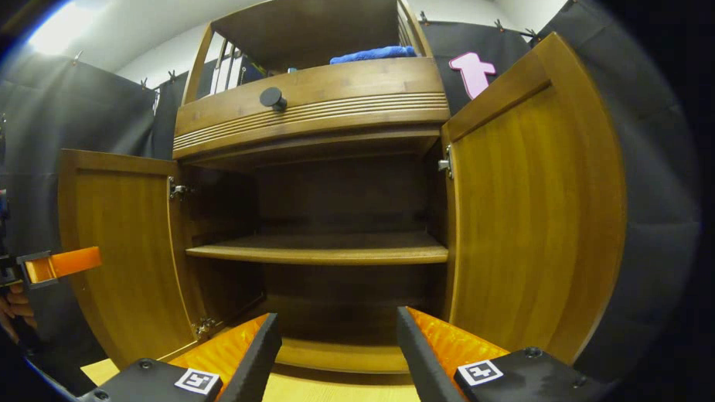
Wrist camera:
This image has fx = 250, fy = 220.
checking depth order, pixel (481, 351) or pixel (406, 281) nearer the camera?
Pixel (481, 351).
checking depth order, pixel (434, 259) or pixel (301, 48) nearer the camera?
Pixel (434, 259).
checking depth order, pixel (403, 254) or pixel (229, 203) nearer the camera?
Pixel (403, 254).
What's the distance to pixel (332, 191) from the camera position? A rough figure will do. Don't use digits.
Seventy-seven centimetres.
